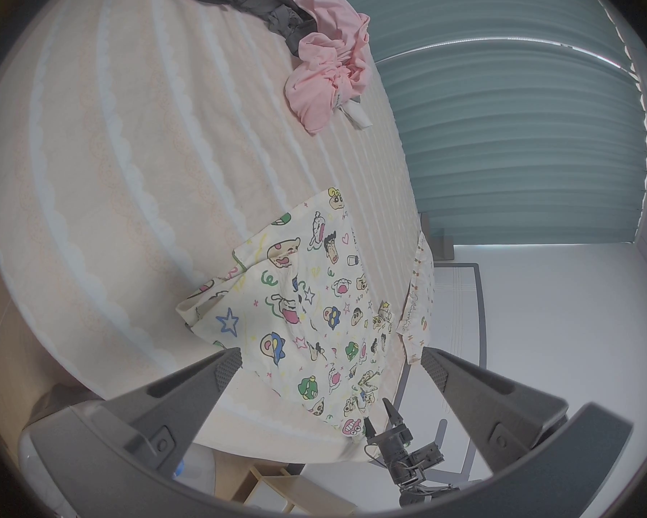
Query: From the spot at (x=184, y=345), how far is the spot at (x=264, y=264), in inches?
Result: 4.6 in
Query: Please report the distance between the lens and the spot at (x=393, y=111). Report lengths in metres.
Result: 1.091 m
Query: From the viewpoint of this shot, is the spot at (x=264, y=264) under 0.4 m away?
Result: Yep
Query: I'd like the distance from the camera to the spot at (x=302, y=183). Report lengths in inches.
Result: 11.3 in
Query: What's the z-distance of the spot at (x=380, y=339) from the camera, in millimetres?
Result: 542 mm
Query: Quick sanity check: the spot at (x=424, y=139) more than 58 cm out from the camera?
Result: Yep
